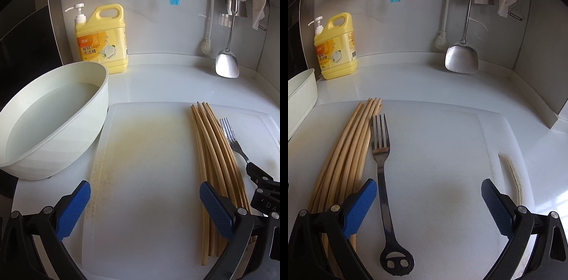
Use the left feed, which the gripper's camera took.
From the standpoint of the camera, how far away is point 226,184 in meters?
0.132

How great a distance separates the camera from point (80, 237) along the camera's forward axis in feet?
0.391

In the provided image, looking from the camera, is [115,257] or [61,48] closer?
[115,257]

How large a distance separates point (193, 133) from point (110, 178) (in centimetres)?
13.7

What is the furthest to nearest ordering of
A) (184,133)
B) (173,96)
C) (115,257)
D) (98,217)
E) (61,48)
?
(61,48)
(173,96)
(184,133)
(98,217)
(115,257)

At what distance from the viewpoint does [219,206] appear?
70 millimetres

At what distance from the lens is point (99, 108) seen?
17.5 cm

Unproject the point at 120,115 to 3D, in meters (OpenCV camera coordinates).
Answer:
(-0.034, -0.042, 0.231)

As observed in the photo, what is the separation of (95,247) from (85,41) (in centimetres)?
42.6

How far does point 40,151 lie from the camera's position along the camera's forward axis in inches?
4.64

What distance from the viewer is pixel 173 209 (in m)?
0.132

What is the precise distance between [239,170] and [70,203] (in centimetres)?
19.0

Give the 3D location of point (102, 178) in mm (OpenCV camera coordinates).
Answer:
(-47, 48, 162)

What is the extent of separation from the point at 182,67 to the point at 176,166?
1.199 feet

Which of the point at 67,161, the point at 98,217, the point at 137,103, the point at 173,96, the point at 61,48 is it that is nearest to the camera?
the point at 98,217

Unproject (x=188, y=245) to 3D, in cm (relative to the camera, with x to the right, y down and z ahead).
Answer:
(5.0, 11.0, 10.4)

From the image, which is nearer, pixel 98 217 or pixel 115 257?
pixel 115 257

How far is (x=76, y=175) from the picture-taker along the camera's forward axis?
172 millimetres

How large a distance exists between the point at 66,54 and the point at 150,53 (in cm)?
28.1

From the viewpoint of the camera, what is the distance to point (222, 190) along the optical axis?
0.416 ft

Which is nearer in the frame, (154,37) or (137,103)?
(137,103)

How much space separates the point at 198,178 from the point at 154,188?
0.056 metres

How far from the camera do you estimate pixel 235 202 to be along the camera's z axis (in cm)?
11.4
